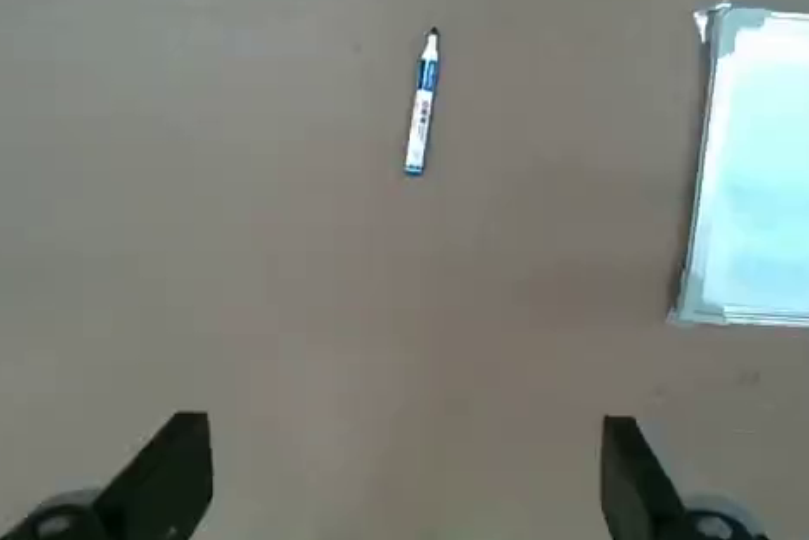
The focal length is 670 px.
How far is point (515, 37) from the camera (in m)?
0.620
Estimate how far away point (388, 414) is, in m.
0.680
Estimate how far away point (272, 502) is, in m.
0.698
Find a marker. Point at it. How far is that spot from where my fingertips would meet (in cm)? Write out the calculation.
Where the fingertips would meet: at (410, 426), depth: about 15.6 cm
Marker: at (429, 61), depth: about 61.6 cm
Forward = object depth - fingertip depth = 61.6 - 15.6 = 46.0 cm
Right of the fingertips: about -0.6 cm
Down from the fingertips: about -18.5 cm
Distance = sqrt(forward^2 + right^2 + down^2) = sqrt(46.0^2 + (-0.6)^2 + (-18.5)^2) = 49.6 cm
